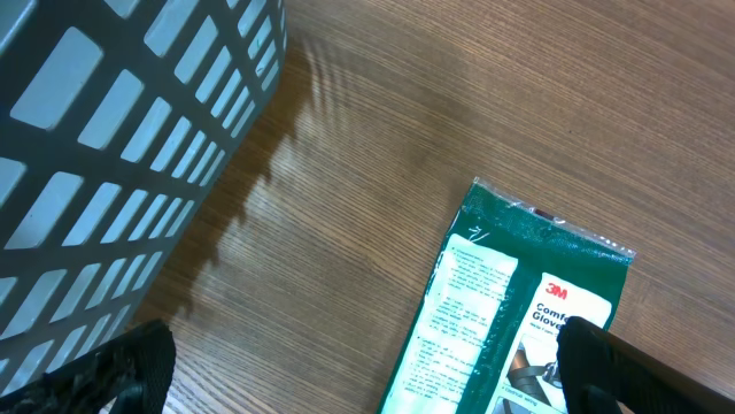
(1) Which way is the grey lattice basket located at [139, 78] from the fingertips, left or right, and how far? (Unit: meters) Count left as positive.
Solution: 0.075
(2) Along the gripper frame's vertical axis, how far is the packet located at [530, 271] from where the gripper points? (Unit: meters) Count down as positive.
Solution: 0.088
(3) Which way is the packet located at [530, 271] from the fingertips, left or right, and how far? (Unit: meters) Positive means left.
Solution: -0.117
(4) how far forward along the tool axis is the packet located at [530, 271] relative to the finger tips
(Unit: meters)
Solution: 0.151
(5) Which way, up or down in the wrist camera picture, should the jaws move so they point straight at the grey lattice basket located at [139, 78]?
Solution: up
